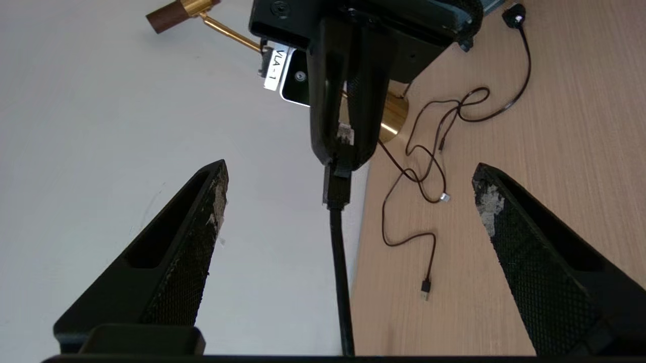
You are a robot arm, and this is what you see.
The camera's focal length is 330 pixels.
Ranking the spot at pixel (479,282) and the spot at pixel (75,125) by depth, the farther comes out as the spot at pixel (75,125).
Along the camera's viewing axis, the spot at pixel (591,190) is 34.4 centimetres out.
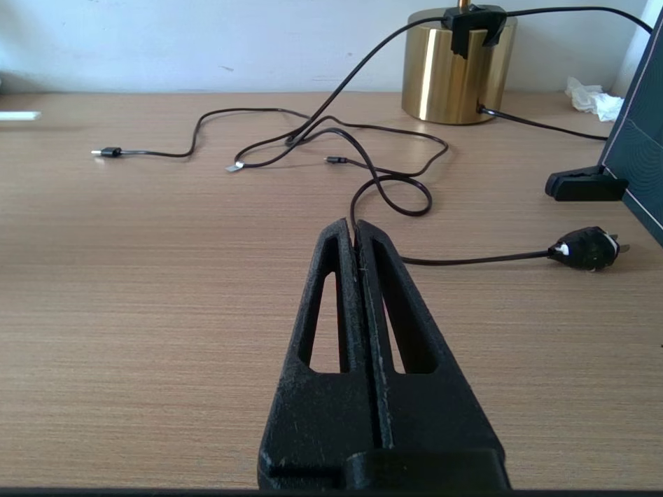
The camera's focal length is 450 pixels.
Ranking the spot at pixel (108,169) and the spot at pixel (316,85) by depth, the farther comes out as the spot at pixel (316,85).
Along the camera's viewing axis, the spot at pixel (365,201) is 40.3 centimetres out.
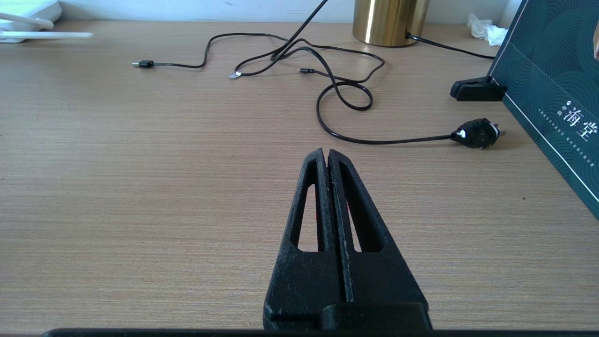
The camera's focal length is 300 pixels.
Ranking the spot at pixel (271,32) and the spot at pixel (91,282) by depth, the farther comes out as the spot at pixel (271,32).
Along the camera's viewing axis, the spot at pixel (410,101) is 38.4 centimetres out.
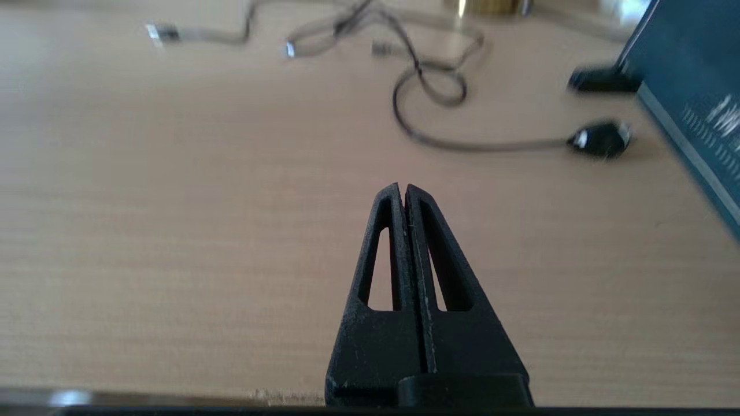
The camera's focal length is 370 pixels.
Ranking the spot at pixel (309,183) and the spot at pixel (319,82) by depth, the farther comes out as the spot at pixel (319,82).
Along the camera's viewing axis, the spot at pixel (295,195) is 27.5 centimetres out.
